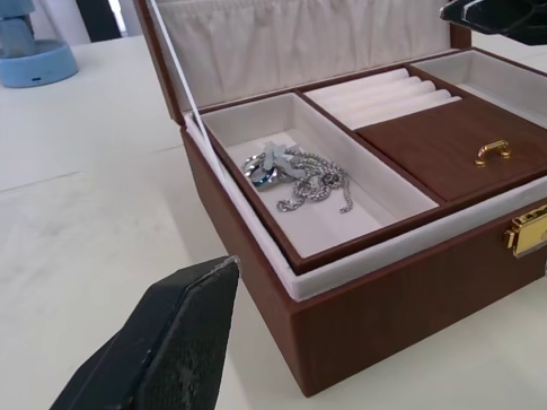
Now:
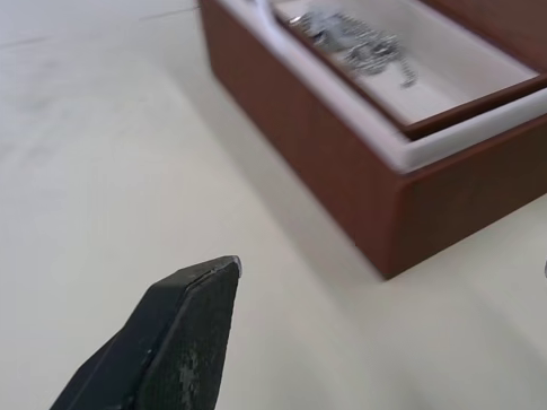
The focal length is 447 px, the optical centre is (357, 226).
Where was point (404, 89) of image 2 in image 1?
[341, 214]
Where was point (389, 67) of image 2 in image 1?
[332, 194]
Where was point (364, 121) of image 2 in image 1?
[269, 255]
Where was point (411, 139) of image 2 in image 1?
[301, 272]
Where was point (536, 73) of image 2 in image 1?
[436, 204]
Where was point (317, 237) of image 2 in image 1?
[255, 352]
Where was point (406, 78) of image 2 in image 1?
[345, 204]
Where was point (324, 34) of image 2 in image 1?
[276, 169]
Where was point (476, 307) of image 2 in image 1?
out of view
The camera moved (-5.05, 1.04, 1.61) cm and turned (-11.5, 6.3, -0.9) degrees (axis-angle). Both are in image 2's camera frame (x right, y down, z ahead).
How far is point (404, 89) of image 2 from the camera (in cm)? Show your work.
Same point in image 1: (341, 214)
Lens distortion: small
With the camera's turn undone = (341, 214) rotated by (11.5, -6.3, 0.9) degrees = (291, 121)
Shift in x = 291 - 404 = -113 px
Pixels from centre = 291 - 357 = -66 px
Depth = (focal length * move right - pixels from centre * move ahead) / shift = (447 * (-5.05) - (-66) * 1.61) / (-113) = (-2257.35 - (-106.26)) / (-113) = -2151.09 / (-113) = 19.0 cm
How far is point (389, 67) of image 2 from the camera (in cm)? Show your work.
Same point in image 1: (332, 194)
Lens distortion: small
With the camera's turn undone = (332, 194) rotated by (11.5, -6.3, 0.9) degrees = (281, 99)
Shift in x = 281 - 389 = -108 px
Pixels from centre = 281 - 357 = -76 px
Depth = (focal length * move right - pixels from centre * move ahead) / shift = (447 * (-5.05) - (-76) * 1.61) / (-108) = (-2257.35 - (-122.36)) / (-108) = -2134.99 / (-108) = 19.8 cm
